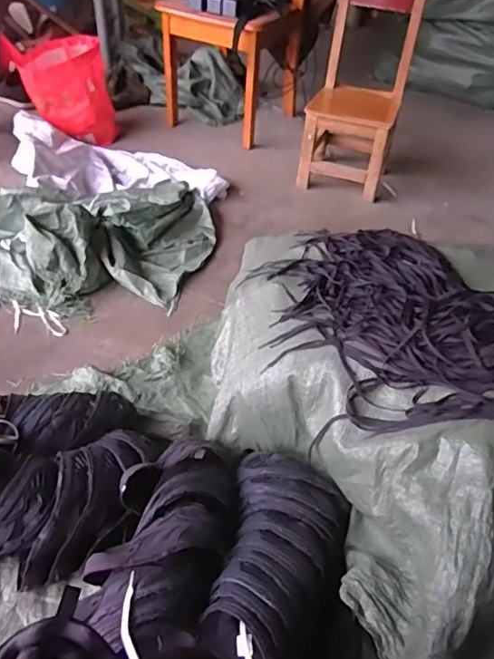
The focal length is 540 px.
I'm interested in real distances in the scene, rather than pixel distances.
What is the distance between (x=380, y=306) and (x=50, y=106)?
1682 mm

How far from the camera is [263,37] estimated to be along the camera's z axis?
2.125m

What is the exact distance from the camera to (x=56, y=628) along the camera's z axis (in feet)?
1.514

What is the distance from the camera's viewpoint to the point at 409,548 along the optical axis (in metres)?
0.794

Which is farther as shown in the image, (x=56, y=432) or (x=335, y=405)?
(x=56, y=432)

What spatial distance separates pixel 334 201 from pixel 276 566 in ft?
4.927

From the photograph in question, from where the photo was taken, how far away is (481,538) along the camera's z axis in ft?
2.276

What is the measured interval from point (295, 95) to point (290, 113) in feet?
0.280

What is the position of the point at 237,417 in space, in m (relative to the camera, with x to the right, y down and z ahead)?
(-0.019, 0.168, 1.019)

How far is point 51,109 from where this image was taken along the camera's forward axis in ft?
6.918

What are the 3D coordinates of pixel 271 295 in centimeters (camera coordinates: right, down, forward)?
(4.7, -6.3, 104.3)

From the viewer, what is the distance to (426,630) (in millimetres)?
677

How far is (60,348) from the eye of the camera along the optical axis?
1.346 meters

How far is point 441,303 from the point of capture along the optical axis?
0.895 meters

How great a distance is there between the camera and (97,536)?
2.936 feet

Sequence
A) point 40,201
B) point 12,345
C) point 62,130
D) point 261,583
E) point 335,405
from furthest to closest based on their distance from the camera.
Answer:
point 62,130 → point 40,201 → point 12,345 → point 335,405 → point 261,583

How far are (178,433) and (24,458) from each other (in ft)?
1.051

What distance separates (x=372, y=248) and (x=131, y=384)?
60.6 cm

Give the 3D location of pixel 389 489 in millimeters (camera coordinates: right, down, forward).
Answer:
(214, 240, 794)

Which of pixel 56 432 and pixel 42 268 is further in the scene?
pixel 42 268

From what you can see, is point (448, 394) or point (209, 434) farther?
point (209, 434)

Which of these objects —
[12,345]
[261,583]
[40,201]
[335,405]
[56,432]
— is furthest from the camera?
[40,201]

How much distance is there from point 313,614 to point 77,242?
109.9 cm
